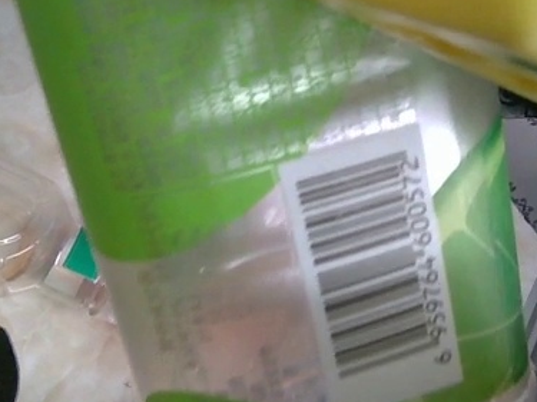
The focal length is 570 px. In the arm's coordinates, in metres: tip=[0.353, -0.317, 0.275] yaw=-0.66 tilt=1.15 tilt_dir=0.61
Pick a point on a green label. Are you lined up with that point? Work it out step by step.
Green label: pixel (192, 76)
Going straight down, the gripper lands at: (284, 357)
Offset right in the picture ≈ -0.037 m
Offset up in the picture ≈ 0.014 m
Picture right, in the arm's axes = (cos(yaw), sin(yaw)) = (cos(-0.66), sin(-0.66)) = (0.790, -0.613)
Picture up, in the arm's axes = (-sin(yaw), cos(yaw)) = (0.613, 0.790)
Move = offset right × picture right + offset up × picture up = -0.037 × (0.790, -0.613) + 0.014 × (0.613, 0.790) = (-0.021, 0.034) m
New position = tip + move = (0.353, -0.317) + (-0.021, 0.034) = (0.332, -0.283) m
Distance to move = √((-0.021)² + 0.034²) = 0.040 m
Lined up (within 0.02 m)? 0.040 ≥ 0.02, so no
